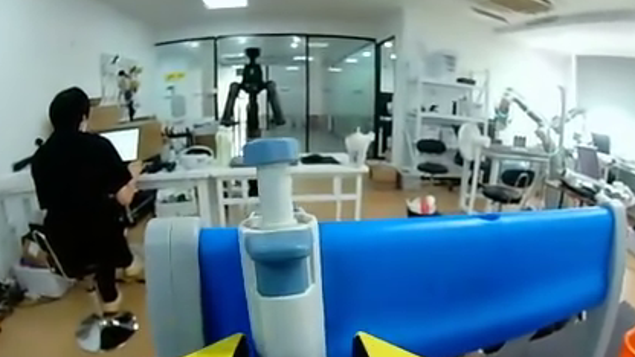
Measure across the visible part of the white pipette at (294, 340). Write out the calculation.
True span ≈ 2.2 cm
Edges: (255, 343), (324, 338)
Apparent span = √((324 − 255)² + (343 − 338)²) = 69 px
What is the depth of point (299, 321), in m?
0.093
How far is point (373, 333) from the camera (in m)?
0.128
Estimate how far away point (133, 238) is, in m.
2.572
